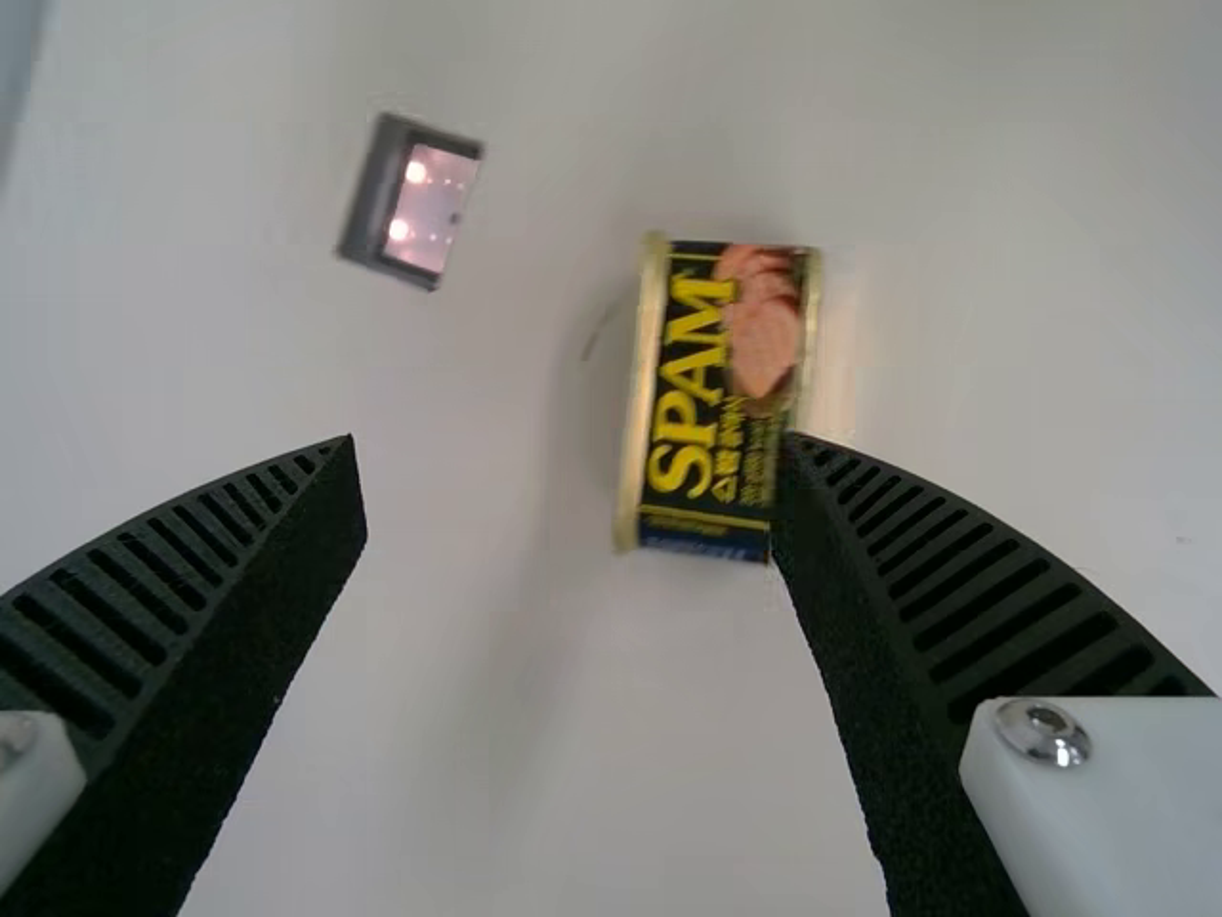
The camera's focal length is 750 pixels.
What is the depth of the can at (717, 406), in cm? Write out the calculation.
True size ≈ 8.9 cm
Endpoints: (702, 552), (734, 244)
Apparent size = √((734 - 702)² + (552 - 244)²) = 310 px
Distance from the camera = focal length × true size / apparent size = 750 × 8.9 / 310 = 21.5 cm
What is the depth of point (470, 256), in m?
0.295
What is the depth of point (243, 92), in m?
0.328
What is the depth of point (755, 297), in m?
0.210
